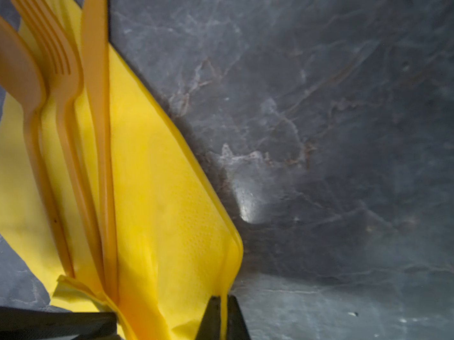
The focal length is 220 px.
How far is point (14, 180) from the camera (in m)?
0.158
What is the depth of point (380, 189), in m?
0.080
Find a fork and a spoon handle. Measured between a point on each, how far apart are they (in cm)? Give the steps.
Fork: at (65, 83), depth ~ 11.0 cm
Spoon handle: at (31, 119), depth ~ 12.5 cm
Gap in the image plane ~ 3.3 cm
Depth gap = 12.5 - 11.0 = 1.5 cm
Total distance = sqrt(gap in the image plane**2 + depth gap**2) = sqrt(3.3**2 + 1.5**2) = 3.6 cm
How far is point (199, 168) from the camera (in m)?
0.101
